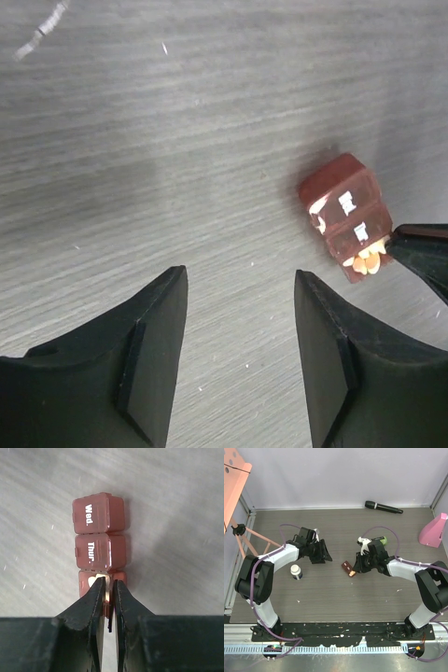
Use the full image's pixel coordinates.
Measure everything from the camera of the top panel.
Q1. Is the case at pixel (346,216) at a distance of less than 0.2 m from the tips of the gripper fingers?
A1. Yes

